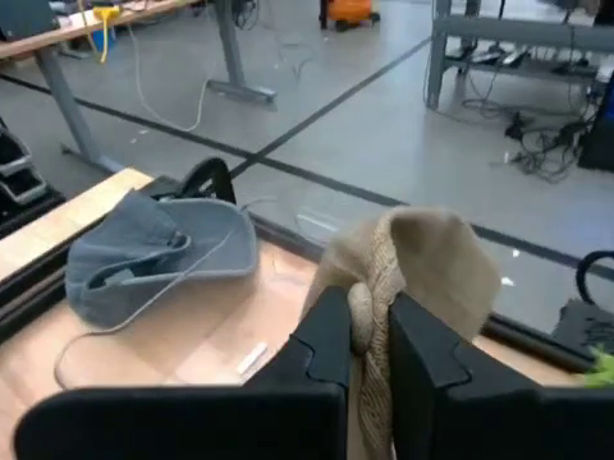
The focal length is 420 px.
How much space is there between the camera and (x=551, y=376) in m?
0.374

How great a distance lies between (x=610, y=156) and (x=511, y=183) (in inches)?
19.46

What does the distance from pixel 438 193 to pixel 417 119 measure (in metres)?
0.785

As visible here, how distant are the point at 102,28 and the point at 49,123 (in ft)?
4.382

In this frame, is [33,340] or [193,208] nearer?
[33,340]

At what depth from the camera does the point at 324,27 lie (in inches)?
164.06

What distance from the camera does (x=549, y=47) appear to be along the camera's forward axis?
2108mm

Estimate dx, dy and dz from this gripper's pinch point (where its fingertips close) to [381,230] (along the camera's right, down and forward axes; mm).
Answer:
(7, -19, 7)

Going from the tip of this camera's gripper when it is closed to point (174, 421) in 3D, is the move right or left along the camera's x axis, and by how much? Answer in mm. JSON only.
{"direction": "left", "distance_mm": 25}

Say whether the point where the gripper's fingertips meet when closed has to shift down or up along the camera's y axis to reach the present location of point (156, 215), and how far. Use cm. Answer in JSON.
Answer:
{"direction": "up", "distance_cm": 3.9}

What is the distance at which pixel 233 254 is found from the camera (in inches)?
19.78

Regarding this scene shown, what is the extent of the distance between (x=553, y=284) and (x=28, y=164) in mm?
2312

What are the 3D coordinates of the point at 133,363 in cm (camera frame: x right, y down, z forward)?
(-18.0, 13.9, 43.0)

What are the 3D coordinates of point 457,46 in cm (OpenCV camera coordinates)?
(97.3, -118.7, 262.4)

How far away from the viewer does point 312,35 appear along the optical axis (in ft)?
13.197

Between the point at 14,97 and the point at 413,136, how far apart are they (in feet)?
10.161

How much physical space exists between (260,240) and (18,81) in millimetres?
4094

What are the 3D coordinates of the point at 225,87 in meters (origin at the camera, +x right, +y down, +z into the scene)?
(-0.596, -1.051, 3.054)

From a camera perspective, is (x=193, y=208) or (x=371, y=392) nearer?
(x=371, y=392)

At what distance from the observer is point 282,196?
207.4 centimetres

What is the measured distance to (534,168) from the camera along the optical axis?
2070 millimetres

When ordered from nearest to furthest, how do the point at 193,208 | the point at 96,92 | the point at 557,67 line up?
the point at 193,208 → the point at 557,67 → the point at 96,92

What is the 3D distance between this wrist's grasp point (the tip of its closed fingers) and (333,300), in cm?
1.8

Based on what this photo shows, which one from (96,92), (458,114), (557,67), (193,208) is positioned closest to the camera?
(193,208)

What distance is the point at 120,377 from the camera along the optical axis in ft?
1.373

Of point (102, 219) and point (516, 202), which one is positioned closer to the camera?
point (102, 219)

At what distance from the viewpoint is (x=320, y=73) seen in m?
3.262
